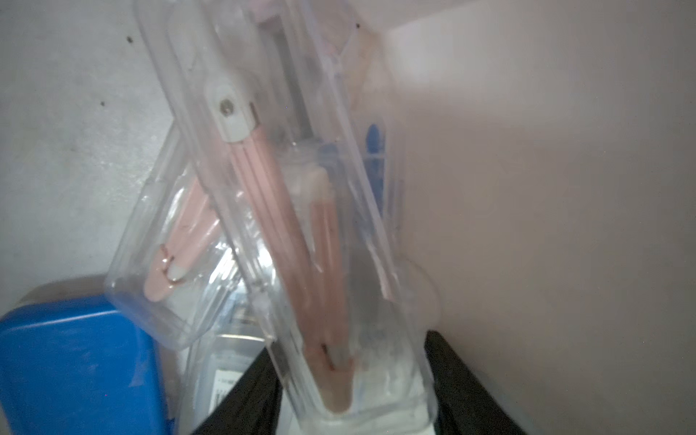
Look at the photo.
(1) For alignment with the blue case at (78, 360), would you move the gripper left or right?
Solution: Hmm, left.
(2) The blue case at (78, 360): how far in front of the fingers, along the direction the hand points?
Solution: Estimated 0.7 cm.
